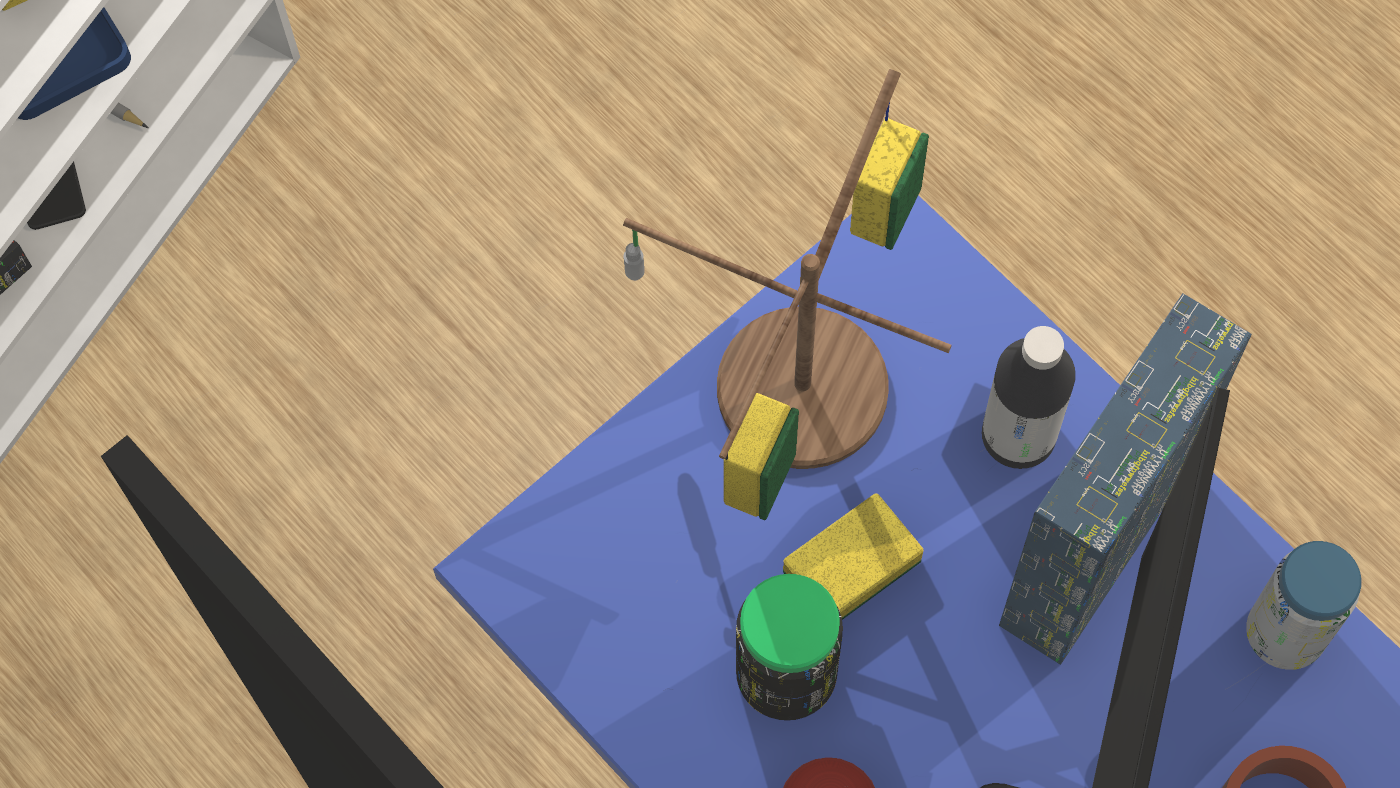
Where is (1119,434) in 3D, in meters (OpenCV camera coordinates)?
(0.294, 0.028, 1.848)

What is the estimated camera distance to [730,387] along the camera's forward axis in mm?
2140

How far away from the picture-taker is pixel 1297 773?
2.014 metres

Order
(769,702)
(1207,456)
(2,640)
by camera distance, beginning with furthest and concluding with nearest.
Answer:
(2,640) → (769,702) → (1207,456)

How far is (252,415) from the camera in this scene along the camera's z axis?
10.286 feet

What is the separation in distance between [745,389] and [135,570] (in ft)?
3.853

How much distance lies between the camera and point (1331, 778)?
1978 millimetres

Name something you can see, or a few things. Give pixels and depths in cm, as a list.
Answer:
- box [1119, 478]: 183.6 cm

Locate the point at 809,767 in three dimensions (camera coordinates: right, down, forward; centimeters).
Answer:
(8.2, 28.0, 197.6)

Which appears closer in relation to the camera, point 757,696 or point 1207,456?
point 1207,456

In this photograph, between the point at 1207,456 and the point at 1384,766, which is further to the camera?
the point at 1384,766

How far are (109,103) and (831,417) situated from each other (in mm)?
1149

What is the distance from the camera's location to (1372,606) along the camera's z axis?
303.0 cm

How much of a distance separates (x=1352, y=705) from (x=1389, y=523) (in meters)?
1.064

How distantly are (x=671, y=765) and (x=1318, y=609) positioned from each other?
1.654ft

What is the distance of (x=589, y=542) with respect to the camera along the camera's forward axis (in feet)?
6.911

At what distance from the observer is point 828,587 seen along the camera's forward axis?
2.060m

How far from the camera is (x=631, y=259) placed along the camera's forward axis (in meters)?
2.038
